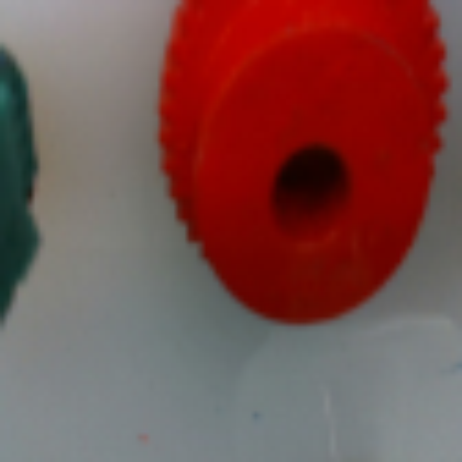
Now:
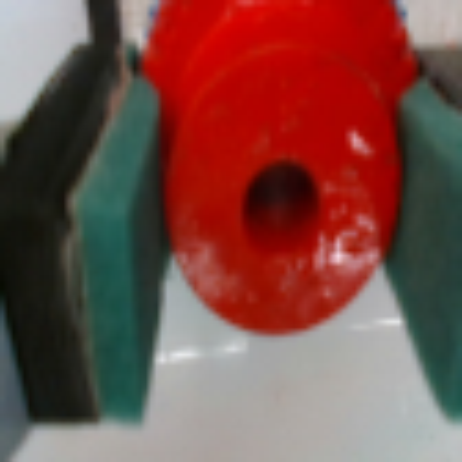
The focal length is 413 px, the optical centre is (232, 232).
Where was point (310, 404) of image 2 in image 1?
out of view
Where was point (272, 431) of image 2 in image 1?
out of view
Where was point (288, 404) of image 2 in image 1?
out of view
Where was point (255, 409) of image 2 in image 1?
out of view
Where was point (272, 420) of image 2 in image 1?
out of view
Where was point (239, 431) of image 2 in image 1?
out of view
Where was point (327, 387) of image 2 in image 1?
out of view
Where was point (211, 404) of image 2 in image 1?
out of view
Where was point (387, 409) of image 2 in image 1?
out of view
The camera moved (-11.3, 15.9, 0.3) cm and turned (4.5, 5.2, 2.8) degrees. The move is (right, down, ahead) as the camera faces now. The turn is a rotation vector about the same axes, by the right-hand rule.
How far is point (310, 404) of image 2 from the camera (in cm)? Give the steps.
In image 1: out of view, so can't triangulate
Estimated depth ≈ 41.9 cm
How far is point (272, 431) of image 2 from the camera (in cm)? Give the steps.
In image 1: out of view, so can't triangulate
Estimated depth ≈ 42.8 cm
